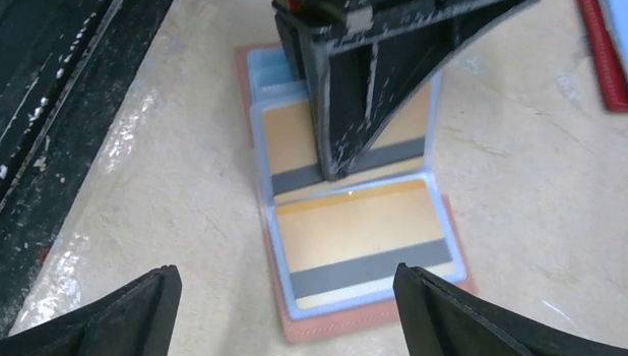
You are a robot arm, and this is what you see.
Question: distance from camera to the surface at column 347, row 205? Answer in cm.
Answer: about 24.2 centimeters

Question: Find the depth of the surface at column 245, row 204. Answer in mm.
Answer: about 231 millimeters

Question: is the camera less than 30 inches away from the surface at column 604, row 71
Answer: yes

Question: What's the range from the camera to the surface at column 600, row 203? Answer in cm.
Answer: about 27.5 centimeters

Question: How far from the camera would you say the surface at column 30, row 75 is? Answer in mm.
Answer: about 221 millimeters

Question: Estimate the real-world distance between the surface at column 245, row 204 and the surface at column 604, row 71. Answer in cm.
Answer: about 24.9 centimeters

